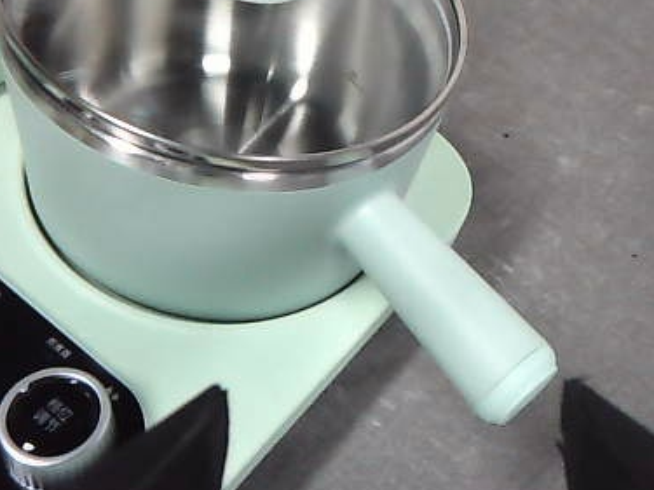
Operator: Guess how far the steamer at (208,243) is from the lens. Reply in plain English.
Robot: The range from the camera to the steamer at (208,243) is 25.7 centimetres.
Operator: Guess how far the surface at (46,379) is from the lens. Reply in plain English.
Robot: The range from the camera to the surface at (46,379) is 25.4 centimetres.
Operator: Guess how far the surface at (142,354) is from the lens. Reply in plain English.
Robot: The range from the camera to the surface at (142,354) is 28.7 centimetres.
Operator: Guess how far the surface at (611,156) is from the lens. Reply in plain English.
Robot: The range from the camera to the surface at (611,156) is 47.5 centimetres.
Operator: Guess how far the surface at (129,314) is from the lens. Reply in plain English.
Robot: The range from the camera to the surface at (129,314) is 29.5 centimetres.
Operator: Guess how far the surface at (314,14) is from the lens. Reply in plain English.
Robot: The range from the camera to the surface at (314,14) is 29.0 centimetres.
